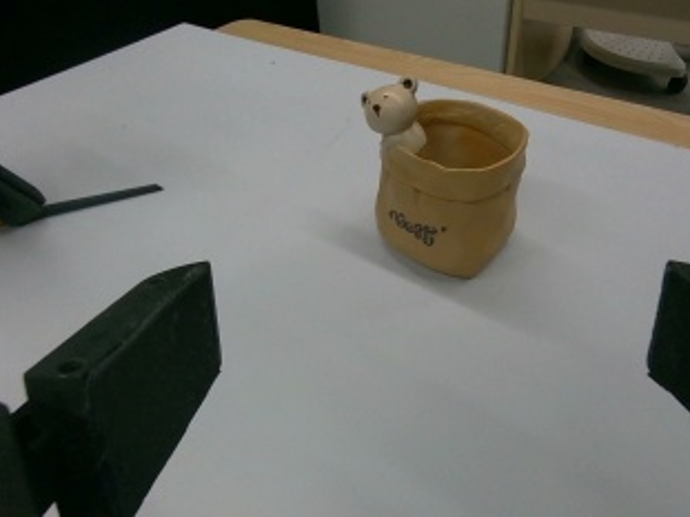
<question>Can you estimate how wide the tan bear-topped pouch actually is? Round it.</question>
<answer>7 centimeters.</answer>
